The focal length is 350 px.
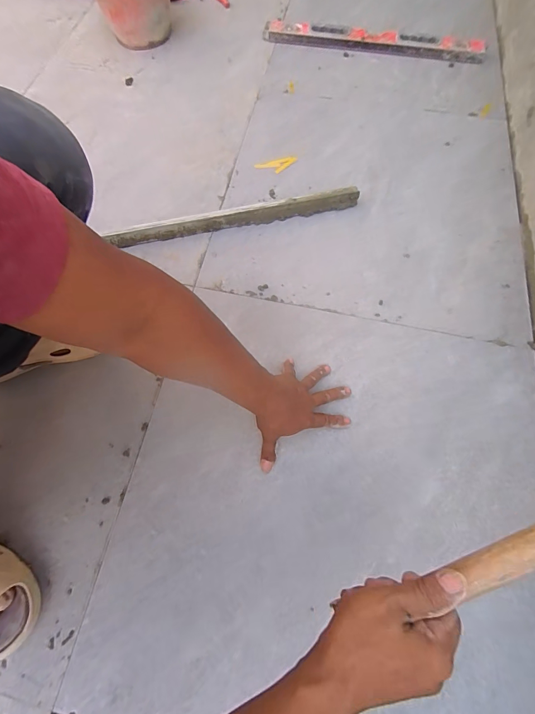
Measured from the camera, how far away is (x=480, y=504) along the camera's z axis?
0.53 metres

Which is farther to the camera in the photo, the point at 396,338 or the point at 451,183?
the point at 451,183

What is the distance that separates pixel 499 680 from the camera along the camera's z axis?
0.46 meters

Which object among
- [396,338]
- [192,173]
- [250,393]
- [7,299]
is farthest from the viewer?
[192,173]

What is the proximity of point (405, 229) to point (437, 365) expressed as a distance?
0.29 metres

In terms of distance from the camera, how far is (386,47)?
90.3 centimetres

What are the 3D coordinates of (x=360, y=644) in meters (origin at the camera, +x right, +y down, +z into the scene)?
(0.065, 0.204, 0.274)

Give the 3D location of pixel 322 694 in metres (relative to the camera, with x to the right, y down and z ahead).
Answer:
(0.036, 0.227, 0.261)

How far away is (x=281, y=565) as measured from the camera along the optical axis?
1.628ft

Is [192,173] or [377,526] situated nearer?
[377,526]

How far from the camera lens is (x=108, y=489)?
51.4 cm

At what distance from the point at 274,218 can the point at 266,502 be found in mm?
512

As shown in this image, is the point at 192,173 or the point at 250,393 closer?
the point at 250,393

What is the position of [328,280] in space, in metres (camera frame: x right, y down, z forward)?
(0.111, -0.147, 0.650)

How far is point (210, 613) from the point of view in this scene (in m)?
0.48

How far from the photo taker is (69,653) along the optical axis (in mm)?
451

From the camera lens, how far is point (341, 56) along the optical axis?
88.6cm

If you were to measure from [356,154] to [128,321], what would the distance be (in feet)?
2.40

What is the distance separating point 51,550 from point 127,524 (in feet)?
0.34

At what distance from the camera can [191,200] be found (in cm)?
69.4

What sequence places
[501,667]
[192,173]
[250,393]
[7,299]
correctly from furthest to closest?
[192,173] > [501,667] > [250,393] > [7,299]

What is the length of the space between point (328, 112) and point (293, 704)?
3.272 ft

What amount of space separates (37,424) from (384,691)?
1.763 feet
